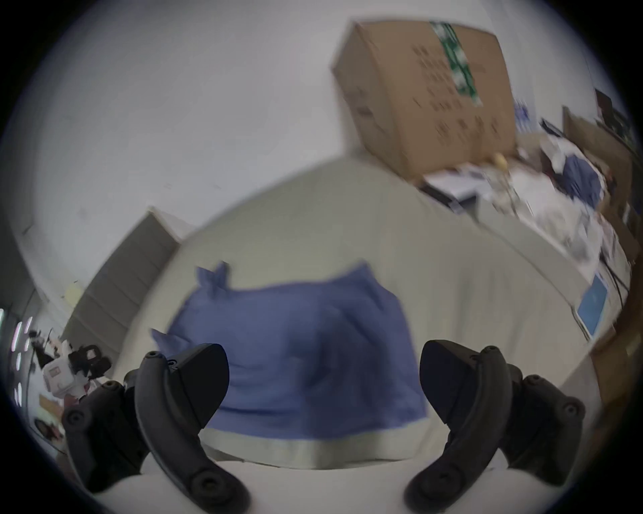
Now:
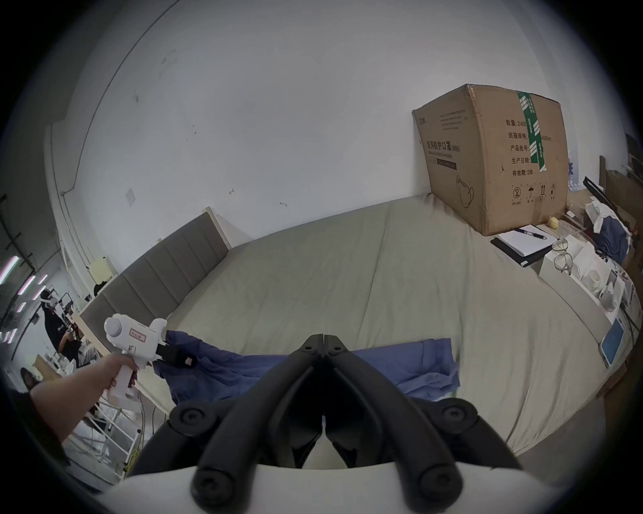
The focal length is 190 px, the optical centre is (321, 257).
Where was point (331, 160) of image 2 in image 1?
[254, 133]
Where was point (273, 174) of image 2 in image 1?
[201, 159]
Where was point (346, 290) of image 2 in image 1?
[256, 259]
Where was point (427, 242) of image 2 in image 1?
[343, 194]
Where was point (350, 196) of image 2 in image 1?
[279, 165]
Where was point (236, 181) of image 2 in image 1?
[170, 175]
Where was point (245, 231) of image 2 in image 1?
[189, 221]
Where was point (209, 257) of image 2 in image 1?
[159, 254]
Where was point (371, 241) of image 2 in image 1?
[289, 205]
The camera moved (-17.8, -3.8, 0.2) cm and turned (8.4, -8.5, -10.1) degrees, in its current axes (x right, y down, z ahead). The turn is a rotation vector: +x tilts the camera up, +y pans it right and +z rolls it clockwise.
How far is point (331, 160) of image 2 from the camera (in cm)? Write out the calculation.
Match in image 1: (254, 133)
Lens distortion: too large to triangulate
Depth ≈ 100.1 cm
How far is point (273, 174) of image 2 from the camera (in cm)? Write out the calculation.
Match in image 1: (201, 159)
Lens distortion: too large to triangulate
Depth ≈ 108.9 cm
